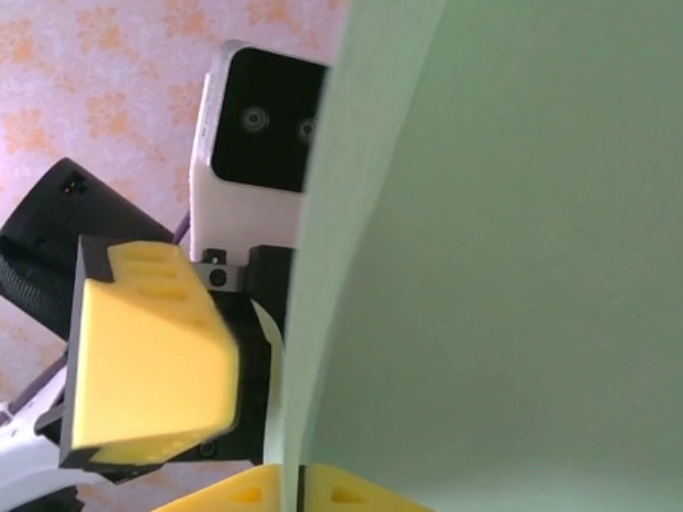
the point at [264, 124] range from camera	7.4 inches
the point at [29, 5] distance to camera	25.7 inches
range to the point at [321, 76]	7.5 inches
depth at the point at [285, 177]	7.6 inches
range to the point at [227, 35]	26.7 inches
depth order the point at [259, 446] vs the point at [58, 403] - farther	the point at [58, 403]
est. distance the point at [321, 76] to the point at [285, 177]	1.3 inches
